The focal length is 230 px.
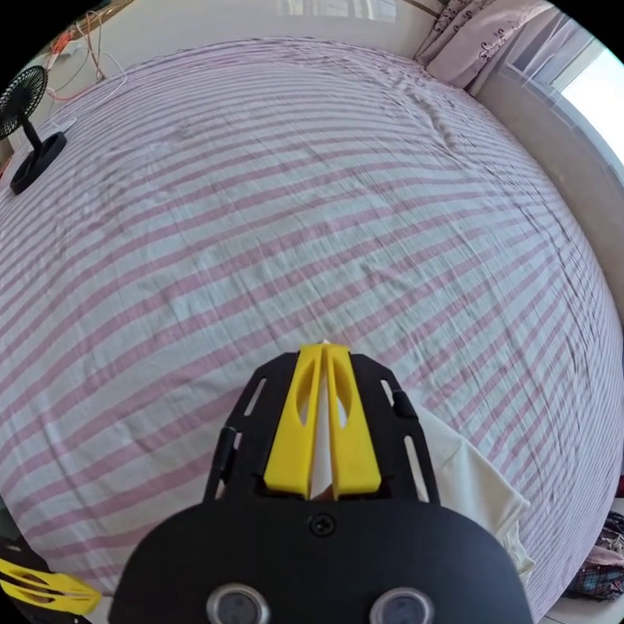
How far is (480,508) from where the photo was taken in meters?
0.161

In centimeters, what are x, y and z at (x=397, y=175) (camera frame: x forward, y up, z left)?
(31.6, 21.8, -12.9)

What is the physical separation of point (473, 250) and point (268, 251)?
299mm

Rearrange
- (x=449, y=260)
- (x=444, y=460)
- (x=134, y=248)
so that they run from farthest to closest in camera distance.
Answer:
(x=449, y=260) > (x=134, y=248) > (x=444, y=460)

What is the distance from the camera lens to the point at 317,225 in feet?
0.827

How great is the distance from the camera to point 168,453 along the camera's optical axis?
0.498 feet

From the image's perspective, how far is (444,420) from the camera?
206 millimetres

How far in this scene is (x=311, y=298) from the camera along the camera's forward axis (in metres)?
0.222

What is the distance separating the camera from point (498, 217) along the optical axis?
0.355 m

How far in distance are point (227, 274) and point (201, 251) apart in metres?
0.041

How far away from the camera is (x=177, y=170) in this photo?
249 millimetres

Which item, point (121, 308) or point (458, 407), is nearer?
point (121, 308)

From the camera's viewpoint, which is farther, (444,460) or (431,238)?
(431,238)

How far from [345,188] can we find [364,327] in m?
0.189

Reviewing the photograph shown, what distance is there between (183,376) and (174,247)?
0.133m

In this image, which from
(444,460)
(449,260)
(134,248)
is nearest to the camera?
(444,460)

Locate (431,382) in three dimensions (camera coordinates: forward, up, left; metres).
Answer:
(0.218, -0.072, -0.130)

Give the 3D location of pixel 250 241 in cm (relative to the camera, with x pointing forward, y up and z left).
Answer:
(23.1, 7.4, 6.3)

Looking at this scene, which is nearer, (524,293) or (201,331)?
(201,331)

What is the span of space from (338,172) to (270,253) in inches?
6.57

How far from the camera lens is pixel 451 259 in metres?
0.279

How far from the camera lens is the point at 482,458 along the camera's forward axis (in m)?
0.182

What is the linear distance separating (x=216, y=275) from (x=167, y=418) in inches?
5.46
